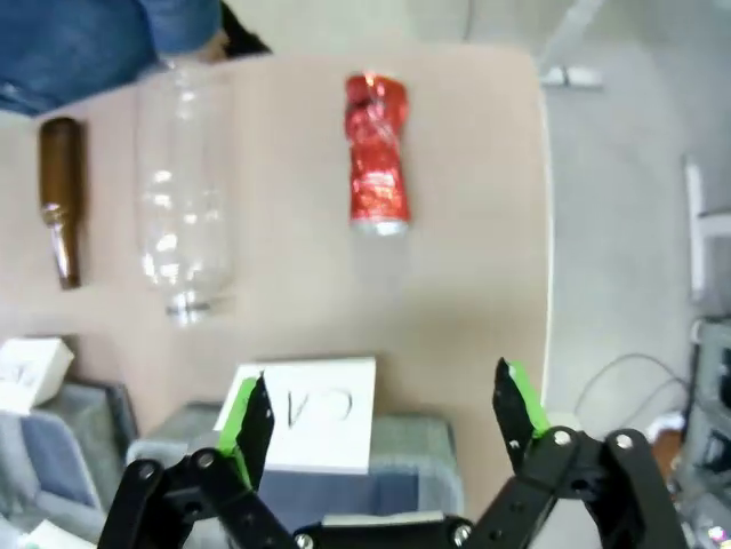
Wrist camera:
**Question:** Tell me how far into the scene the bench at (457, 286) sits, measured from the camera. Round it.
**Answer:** 36 cm

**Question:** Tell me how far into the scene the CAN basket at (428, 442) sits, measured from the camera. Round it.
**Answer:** 31 cm

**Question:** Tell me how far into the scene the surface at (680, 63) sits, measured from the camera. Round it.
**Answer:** 108 cm

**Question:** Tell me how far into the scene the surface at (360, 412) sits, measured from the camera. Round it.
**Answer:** 30 cm

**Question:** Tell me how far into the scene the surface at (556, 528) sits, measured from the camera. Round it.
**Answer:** 122 cm

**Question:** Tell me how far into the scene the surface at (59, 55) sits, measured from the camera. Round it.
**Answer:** 31 cm

